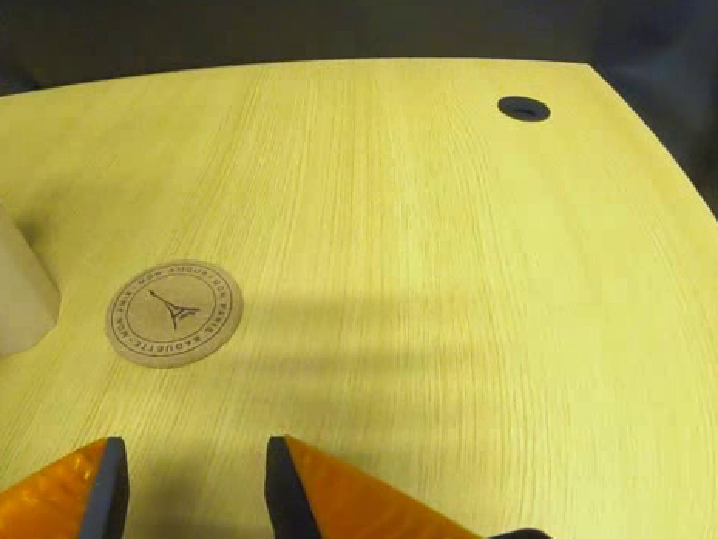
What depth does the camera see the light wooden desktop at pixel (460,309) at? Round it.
Looks like 30 centimetres.
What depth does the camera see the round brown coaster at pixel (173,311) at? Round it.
Looks like 30 centimetres.
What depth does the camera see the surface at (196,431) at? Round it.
Looks like 24 centimetres.
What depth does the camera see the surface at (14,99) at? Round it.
Looks like 57 centimetres.
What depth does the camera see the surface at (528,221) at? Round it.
Looks like 35 centimetres.
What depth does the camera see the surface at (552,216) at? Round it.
Looks like 35 centimetres.
